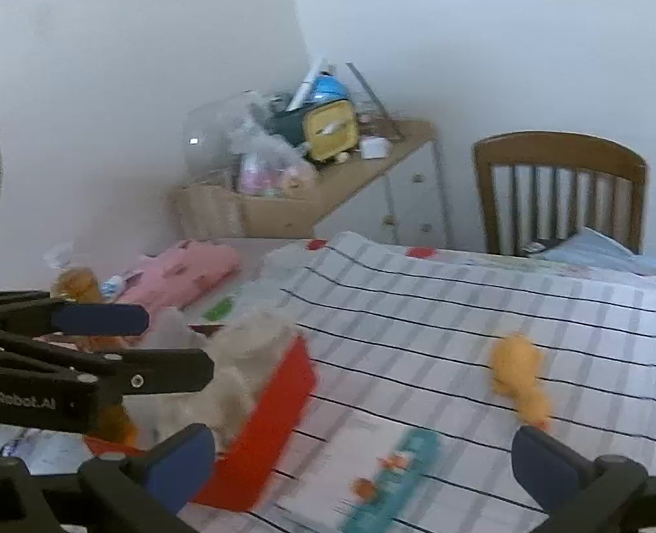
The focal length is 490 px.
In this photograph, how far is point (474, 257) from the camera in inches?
25.93

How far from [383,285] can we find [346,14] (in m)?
0.962

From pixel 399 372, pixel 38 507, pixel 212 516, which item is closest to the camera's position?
pixel 38 507

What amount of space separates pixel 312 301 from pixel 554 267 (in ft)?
1.063

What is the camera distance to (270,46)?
49.15 inches

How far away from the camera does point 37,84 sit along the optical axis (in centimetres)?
74.8

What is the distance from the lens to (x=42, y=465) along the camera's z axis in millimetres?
470

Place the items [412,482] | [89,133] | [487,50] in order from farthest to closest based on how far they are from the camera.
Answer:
[487,50] > [89,133] > [412,482]

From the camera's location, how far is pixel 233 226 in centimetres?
91.8

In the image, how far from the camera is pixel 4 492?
6.9 cm

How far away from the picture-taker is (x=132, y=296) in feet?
2.668

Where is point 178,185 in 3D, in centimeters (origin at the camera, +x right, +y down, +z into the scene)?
(-33.4, -18.4, 105.1)

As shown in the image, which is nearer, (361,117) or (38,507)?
(38,507)

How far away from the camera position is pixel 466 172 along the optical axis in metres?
1.302

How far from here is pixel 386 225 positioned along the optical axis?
109.7 cm

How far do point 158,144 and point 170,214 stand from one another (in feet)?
0.514

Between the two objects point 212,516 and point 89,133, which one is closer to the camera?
point 212,516

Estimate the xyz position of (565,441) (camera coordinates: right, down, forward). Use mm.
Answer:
(196, 142, 351)

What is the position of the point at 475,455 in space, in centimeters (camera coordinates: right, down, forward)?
(12.1, 15.5, 36.6)

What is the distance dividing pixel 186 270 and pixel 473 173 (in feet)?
2.765

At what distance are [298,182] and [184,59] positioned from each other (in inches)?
16.19

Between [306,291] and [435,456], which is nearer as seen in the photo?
[435,456]

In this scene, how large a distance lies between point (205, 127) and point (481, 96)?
0.698 m
